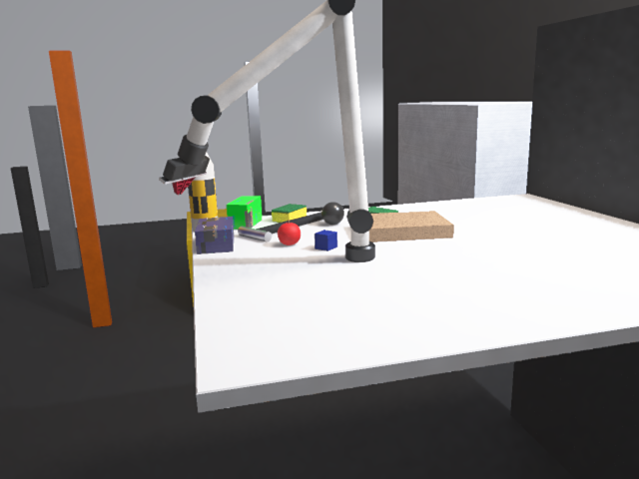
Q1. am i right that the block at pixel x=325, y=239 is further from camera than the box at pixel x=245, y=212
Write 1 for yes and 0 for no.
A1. 0

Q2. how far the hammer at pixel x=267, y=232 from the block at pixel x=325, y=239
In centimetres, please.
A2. ~18 cm

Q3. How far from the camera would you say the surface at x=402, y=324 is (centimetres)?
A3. ~85 cm

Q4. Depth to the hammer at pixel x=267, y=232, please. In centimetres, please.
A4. ~136 cm

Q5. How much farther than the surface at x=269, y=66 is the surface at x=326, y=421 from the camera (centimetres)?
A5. ~110 cm

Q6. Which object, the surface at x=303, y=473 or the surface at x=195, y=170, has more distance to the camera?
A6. the surface at x=303, y=473

